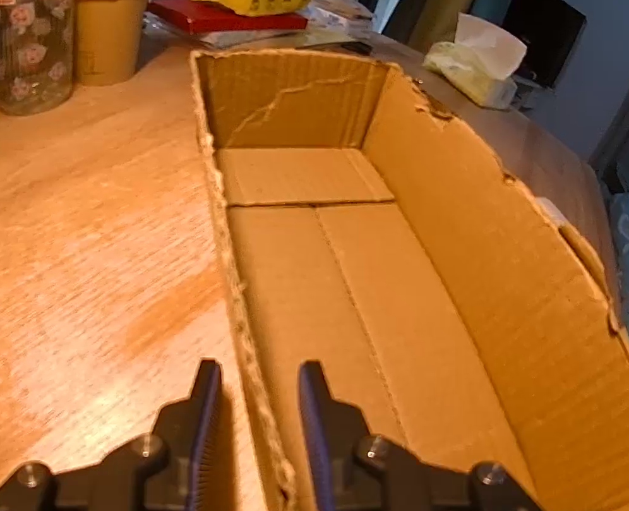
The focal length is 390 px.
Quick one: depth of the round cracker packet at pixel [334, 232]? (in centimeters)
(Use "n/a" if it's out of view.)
n/a
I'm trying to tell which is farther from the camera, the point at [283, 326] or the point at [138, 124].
the point at [138, 124]
